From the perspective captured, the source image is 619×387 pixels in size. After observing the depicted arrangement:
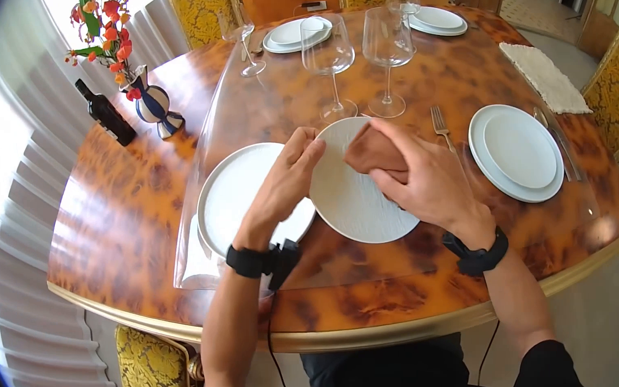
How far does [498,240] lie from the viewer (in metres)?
0.22

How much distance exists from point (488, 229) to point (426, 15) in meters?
0.74

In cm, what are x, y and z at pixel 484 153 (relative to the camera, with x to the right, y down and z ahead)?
(30.6, -7.0, 35.7)

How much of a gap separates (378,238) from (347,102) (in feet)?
1.08

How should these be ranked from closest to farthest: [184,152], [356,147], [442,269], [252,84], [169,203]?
[356,147], [442,269], [169,203], [184,152], [252,84]

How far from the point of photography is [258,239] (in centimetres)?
28.3

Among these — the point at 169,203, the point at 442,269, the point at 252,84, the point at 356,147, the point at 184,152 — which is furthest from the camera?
the point at 252,84

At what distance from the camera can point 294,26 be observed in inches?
24.77

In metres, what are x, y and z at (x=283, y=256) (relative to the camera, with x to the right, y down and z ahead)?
(-0.034, 0.079, 0.309)

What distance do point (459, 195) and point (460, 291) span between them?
172mm

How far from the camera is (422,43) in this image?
1.851ft

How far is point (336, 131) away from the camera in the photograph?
0.34 metres

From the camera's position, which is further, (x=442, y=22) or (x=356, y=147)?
(x=442, y=22)

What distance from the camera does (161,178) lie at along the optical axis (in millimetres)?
547

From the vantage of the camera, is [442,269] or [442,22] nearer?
[442,269]

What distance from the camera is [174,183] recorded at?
527mm

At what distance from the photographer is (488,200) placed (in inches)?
13.56

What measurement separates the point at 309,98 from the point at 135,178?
20.64 inches

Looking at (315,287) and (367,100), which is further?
(367,100)

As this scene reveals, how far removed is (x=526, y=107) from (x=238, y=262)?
689mm

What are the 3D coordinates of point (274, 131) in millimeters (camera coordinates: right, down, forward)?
(-76, -131, 513)

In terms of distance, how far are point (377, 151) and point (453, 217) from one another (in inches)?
4.51

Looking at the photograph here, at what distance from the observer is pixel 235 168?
18.36 inches
